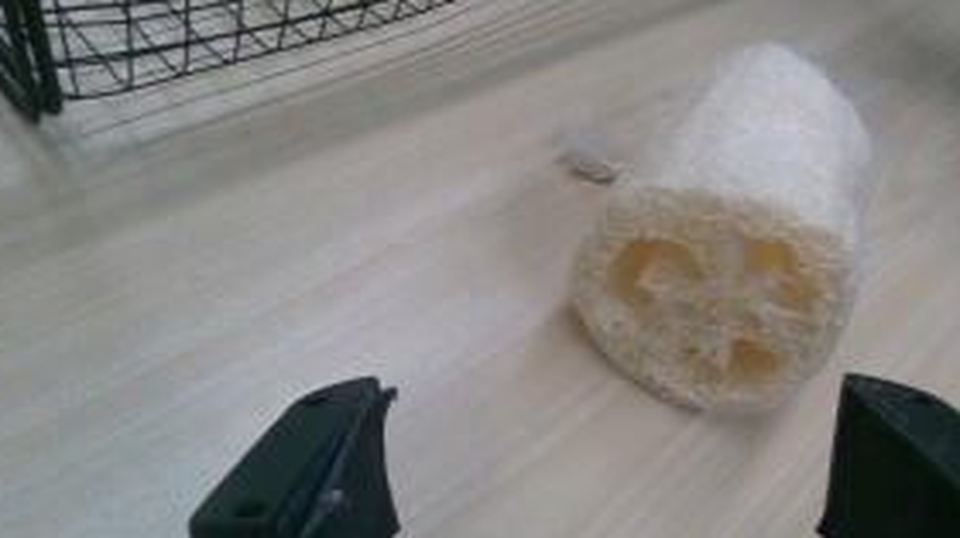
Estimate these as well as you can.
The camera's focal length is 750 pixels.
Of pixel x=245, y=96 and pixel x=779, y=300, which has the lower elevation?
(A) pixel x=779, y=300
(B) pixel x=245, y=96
B
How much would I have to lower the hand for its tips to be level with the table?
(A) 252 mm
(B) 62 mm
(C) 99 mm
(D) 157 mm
B
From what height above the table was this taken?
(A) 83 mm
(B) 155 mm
B
